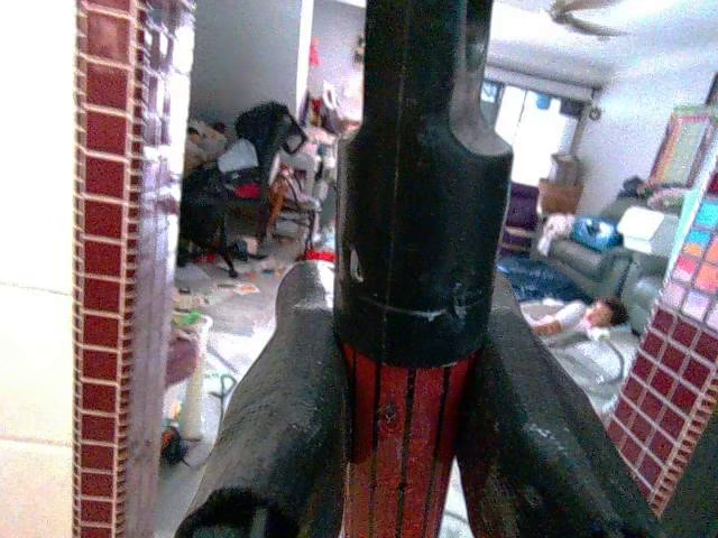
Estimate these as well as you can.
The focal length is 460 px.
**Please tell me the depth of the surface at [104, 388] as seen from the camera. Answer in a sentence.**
The depth of the surface at [104, 388] is 60.2 centimetres.

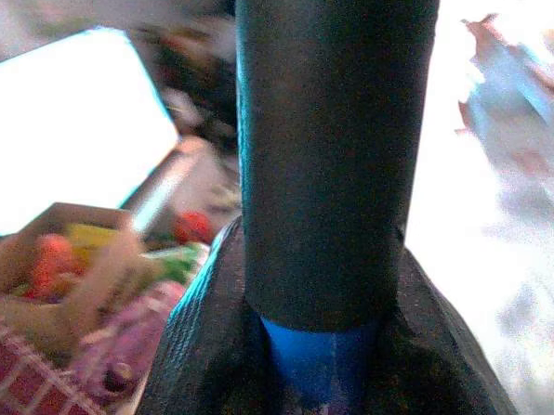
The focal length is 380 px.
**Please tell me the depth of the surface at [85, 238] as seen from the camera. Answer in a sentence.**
The depth of the surface at [85, 238] is 98.9 centimetres.

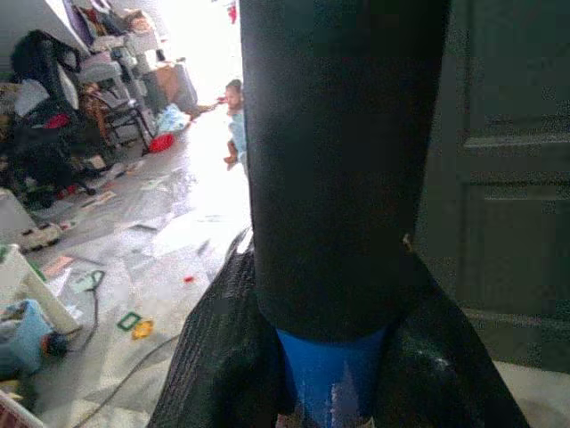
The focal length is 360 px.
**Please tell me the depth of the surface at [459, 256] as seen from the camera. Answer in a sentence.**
The depth of the surface at [459, 256] is 77.6 centimetres.

